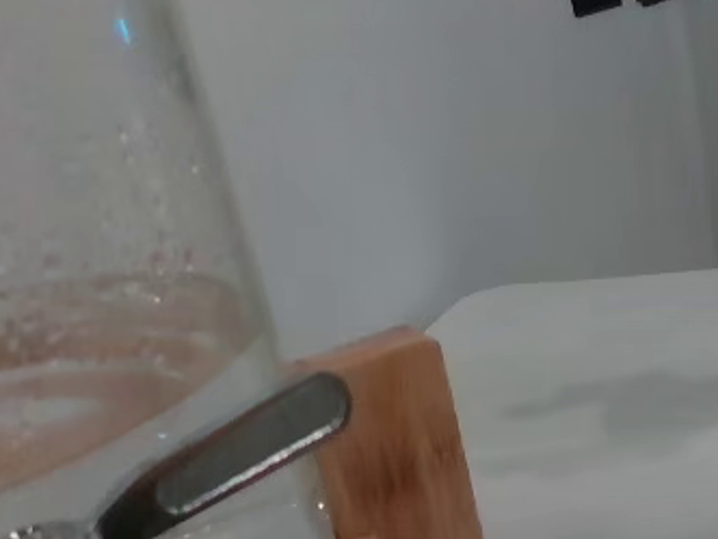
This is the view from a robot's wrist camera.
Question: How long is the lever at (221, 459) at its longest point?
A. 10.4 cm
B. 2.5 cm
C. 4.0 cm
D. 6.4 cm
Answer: C

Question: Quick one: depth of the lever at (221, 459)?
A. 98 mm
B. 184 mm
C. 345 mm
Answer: B

